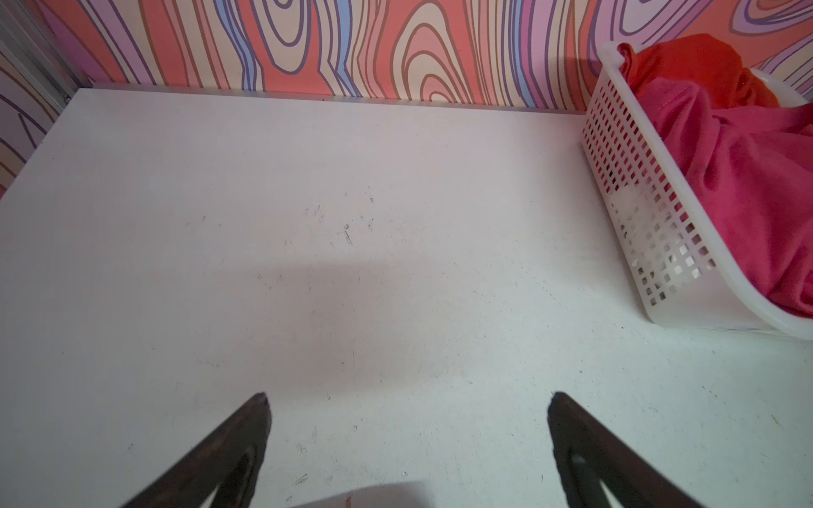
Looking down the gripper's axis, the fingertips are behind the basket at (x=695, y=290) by fourteen centimetres.
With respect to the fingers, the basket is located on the right.
